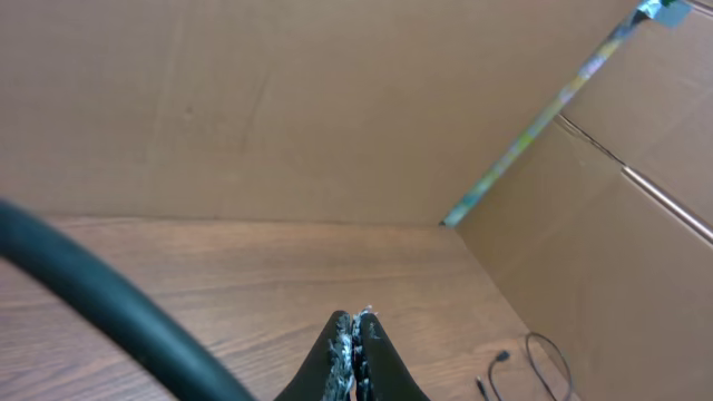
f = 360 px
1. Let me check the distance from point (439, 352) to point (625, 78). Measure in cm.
73.7 cm
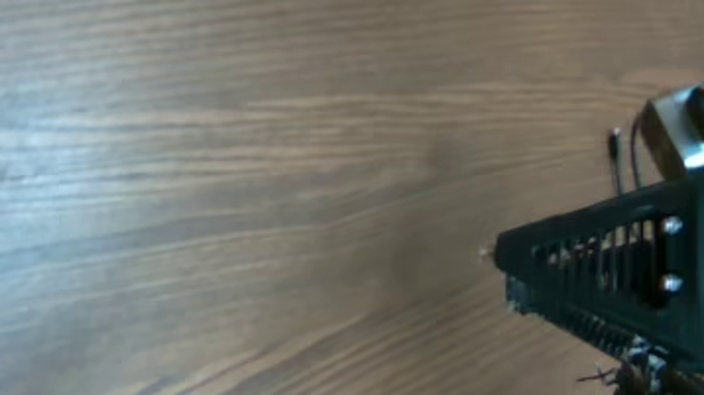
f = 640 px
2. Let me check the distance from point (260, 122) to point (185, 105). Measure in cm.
5.5 cm
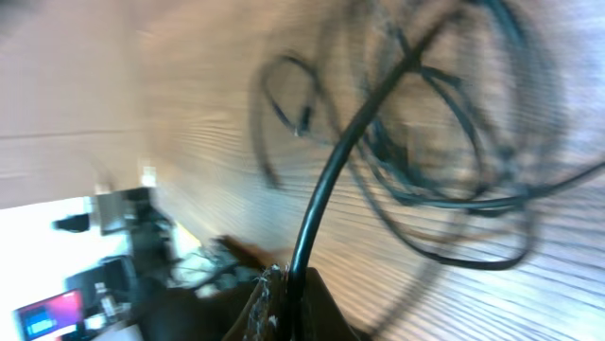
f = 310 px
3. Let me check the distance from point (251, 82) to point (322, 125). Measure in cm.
13.0 cm
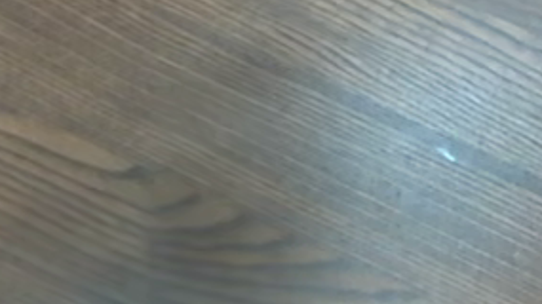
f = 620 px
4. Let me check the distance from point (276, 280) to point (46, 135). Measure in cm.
16.2 cm
